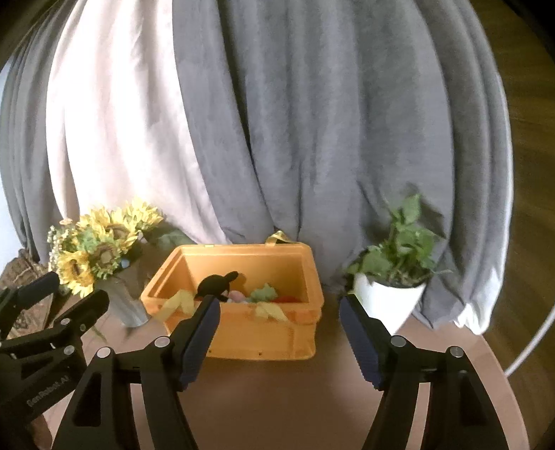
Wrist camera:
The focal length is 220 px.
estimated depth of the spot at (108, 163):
37.3 cm
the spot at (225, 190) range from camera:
41.3 cm
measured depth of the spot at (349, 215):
39.9 cm
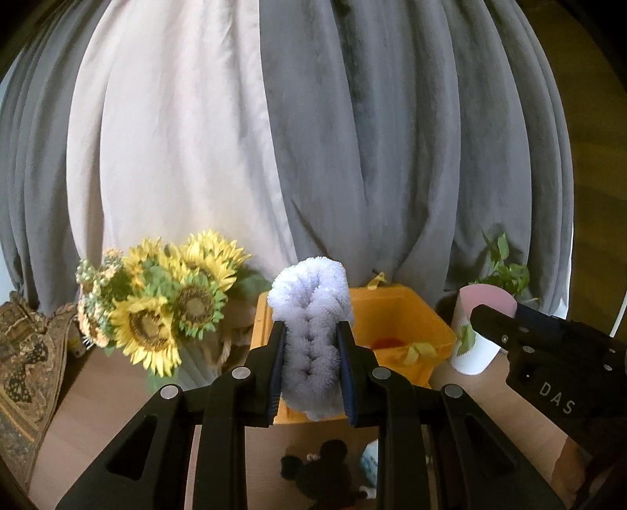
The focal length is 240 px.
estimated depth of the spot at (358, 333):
46.5 cm
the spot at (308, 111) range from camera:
33.3 cm
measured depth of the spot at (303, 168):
38.4 cm
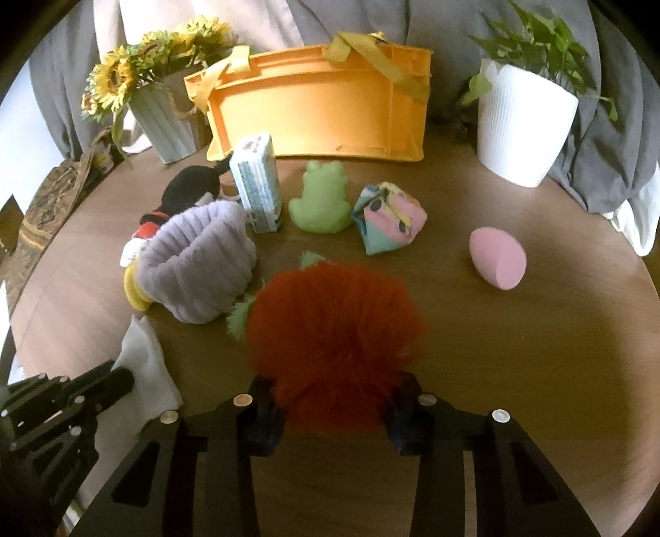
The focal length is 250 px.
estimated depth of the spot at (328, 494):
9.4 cm
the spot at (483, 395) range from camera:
11.7 cm
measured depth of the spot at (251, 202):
17.8 cm
